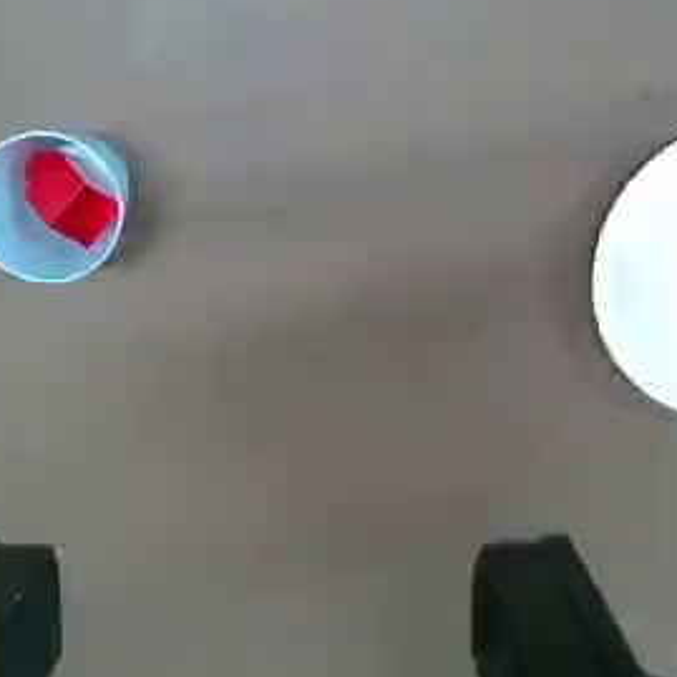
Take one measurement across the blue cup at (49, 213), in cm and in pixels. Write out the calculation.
Physical size ≈ 7.8 cm
Endpoints: (49, 132), (49, 283)
Apparent size = 283 - 132 = 151 px
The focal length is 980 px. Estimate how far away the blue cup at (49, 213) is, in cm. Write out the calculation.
Distance from the camera = focal length * physical size / apparent size = 980 * 7.8 / 151 = 50.6 cm
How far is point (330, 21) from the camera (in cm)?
54.8
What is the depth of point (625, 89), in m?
0.564
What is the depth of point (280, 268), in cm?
57.8
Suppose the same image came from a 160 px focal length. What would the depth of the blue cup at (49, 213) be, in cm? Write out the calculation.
Distance from the camera = focal length * physical size / apparent size = 160 * 7.8 / 151 = 8.3 cm
